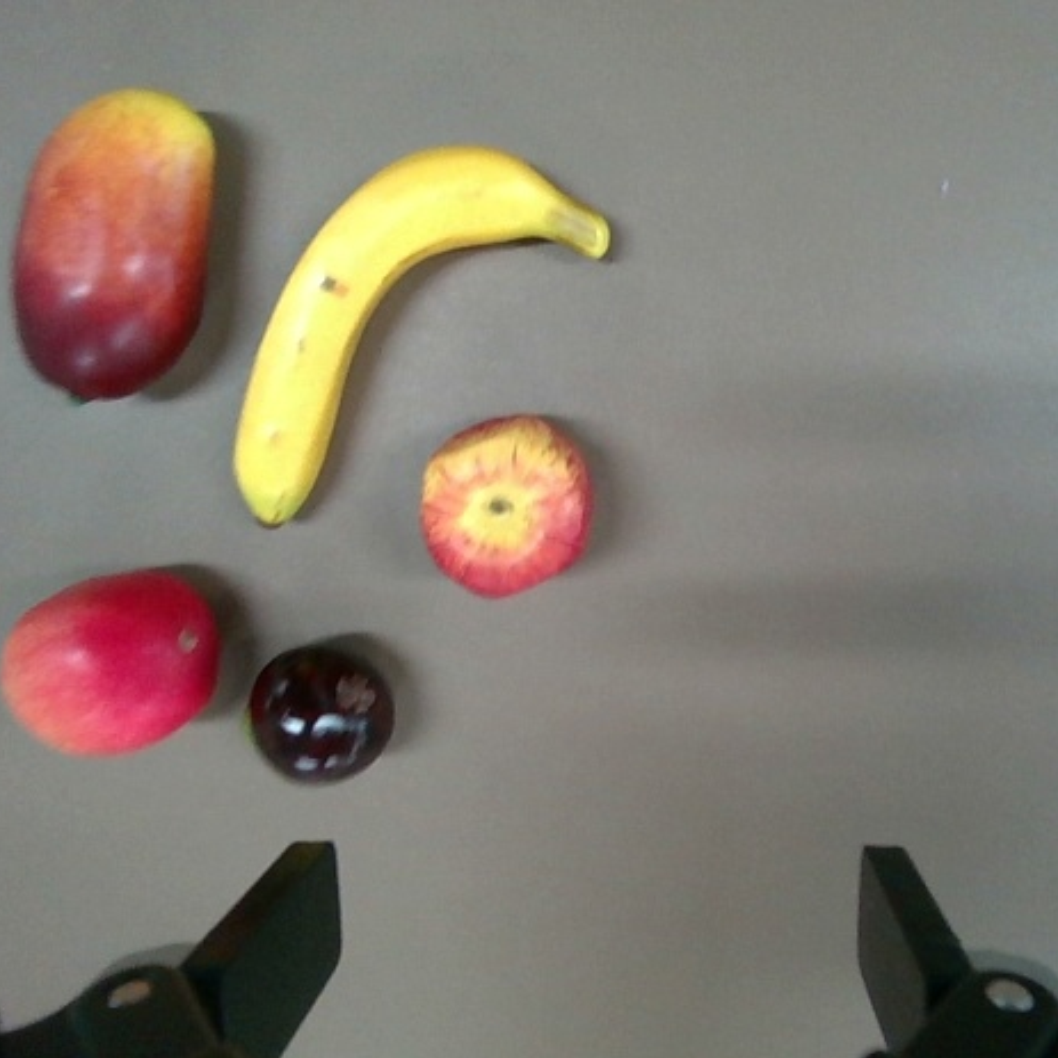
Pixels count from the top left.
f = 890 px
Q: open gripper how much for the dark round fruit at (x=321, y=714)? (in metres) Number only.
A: 0.057
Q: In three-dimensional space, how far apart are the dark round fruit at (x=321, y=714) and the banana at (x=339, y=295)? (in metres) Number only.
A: 0.170
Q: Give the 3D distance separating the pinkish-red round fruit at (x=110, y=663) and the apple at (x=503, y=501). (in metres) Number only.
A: 0.169
